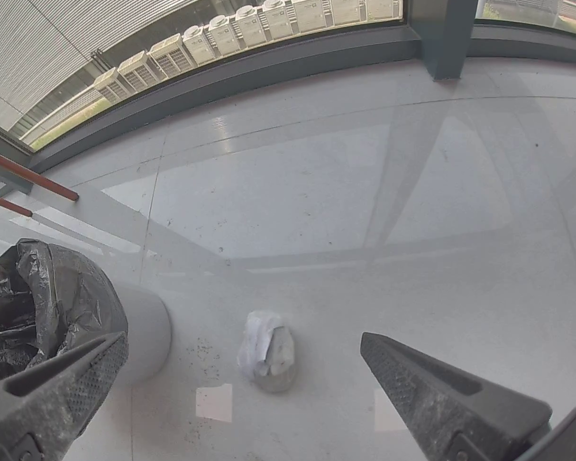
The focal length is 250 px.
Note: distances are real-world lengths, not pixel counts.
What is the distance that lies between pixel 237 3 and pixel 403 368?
0.610 m

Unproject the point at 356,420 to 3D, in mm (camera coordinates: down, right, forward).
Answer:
(253, 101, 285)

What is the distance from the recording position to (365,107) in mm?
440

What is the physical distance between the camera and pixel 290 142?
1.471ft

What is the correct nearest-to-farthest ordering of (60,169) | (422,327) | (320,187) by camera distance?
(422,327), (320,187), (60,169)

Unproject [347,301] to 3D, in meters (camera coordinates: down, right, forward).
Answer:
(0.099, 0.085, 0.341)

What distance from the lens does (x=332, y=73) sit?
0.486 m

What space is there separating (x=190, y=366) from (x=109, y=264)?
0.964ft

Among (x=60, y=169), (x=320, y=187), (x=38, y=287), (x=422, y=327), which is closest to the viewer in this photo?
(x=38, y=287)

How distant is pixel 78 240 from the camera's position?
498 mm

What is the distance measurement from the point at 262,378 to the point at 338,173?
32.9 cm

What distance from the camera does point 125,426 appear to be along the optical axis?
324 mm

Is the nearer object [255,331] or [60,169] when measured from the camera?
[255,331]

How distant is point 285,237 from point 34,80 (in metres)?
0.832

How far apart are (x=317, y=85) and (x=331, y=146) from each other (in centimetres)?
17.2

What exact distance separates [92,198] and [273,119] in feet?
1.715

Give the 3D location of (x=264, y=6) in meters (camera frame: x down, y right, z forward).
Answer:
(-0.463, -0.029, 0.396)

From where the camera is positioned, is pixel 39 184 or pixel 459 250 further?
pixel 39 184

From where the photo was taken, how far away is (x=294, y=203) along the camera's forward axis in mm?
407

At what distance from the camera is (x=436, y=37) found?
375 mm

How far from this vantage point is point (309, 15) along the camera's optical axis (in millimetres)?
423

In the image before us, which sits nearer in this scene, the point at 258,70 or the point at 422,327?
the point at 422,327

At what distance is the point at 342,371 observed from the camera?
0.312m
